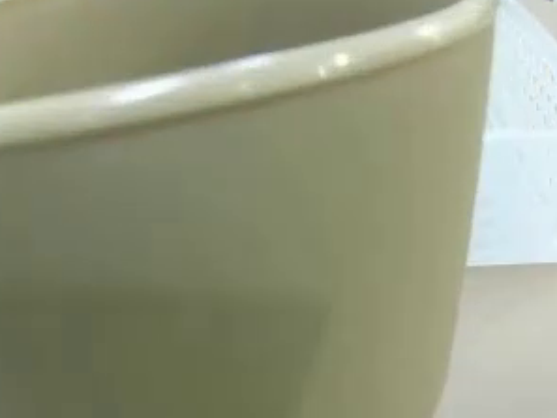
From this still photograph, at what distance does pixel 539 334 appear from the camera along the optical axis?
10.17 inches

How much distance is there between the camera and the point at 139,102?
48 mm

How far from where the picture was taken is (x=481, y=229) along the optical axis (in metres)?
0.286

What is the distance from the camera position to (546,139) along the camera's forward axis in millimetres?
251

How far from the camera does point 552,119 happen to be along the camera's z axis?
0.320 meters

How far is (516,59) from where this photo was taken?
1.207ft
